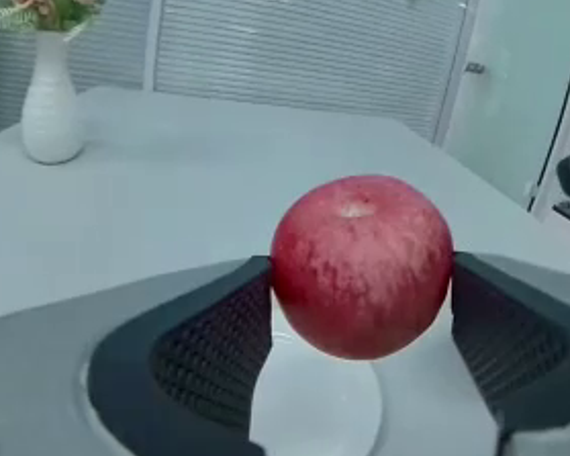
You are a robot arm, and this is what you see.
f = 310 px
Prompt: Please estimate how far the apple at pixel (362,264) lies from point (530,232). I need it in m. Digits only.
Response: 0.510

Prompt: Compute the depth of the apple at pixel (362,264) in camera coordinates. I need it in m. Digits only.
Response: 0.098

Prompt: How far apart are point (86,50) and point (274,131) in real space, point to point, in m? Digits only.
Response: 0.680

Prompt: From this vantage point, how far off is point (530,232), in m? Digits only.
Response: 0.436

